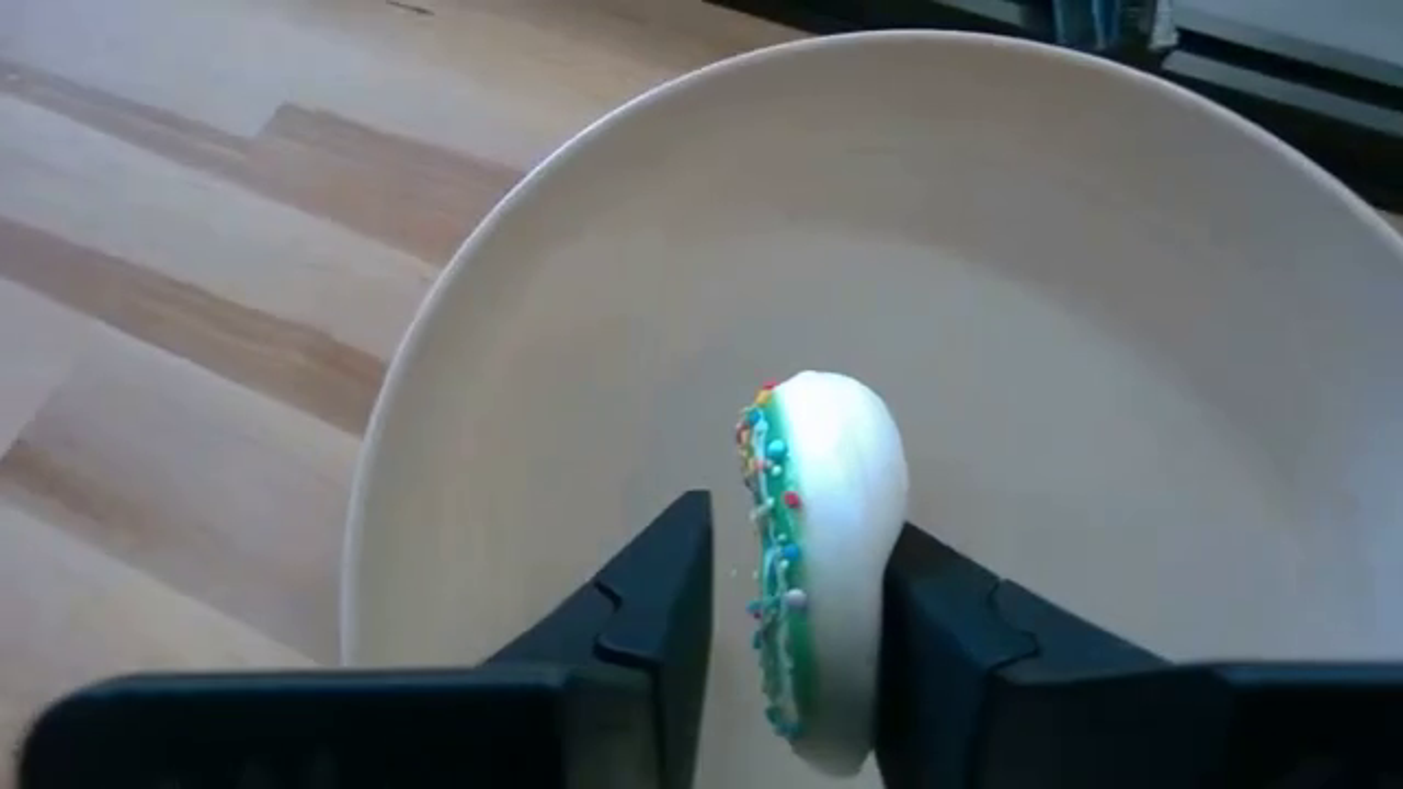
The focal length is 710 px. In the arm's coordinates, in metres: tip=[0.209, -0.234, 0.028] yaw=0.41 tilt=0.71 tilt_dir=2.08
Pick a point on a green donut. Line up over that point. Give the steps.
Green donut: pixel (816, 551)
Where the gripper would land: (782, 519)
Offset right in the image ≈ 0.004 m
Offset up in the image ≈ -0.009 m
Image right, in the arm's axes = (cos(yaw), sin(yaw)) = (cos(0.41), sin(0.41)) = (0.917, 0.399)
Image up, in the arm's axes = (-sin(yaw), cos(yaw)) = (-0.399, 0.917)
Move = offset right × image right + offset up × image up = 0.004 × (0.917, 0.399) + (-0.009) × (-0.399, 0.917) = (0.007, -0.007) m
Target = tip + move = (0.209, -0.234) + (0.007, -0.007) = (0.216, -0.241) m
Distance to move = √(0.007² + (-0.007)²) = 0.010 m
Lined up already (within 0.02 m)? 0.010 < 0.02, so yes
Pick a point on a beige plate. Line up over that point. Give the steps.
Beige plate: pixel (551, 288)
Where the gripper would land: (782, 519)
Offset right in the image ≈ -0.045 m
Offset up in the image ≈ 0.051 m
Image right, in the arm's axes = (cos(yaw), sin(yaw)) = (cos(0.41), sin(0.41)) = (0.917, 0.399)
Image up, in the arm's axes = (-sin(yaw), cos(yaw)) = (-0.399, 0.917)
Move = offset right × image right + offset up × image up = -0.045 × (0.917, 0.399) + 0.051 × (-0.399, 0.917) = (-0.062, 0.029) m
Target = tip + move = (0.209, -0.234) + (-0.062, 0.029) = (0.147, -0.205) m
Distance to move = √((-0.062)² + 0.029²) = 0.068 m
Lined up already (within 0.02 m)? 0.068 ≥ 0.02, so no
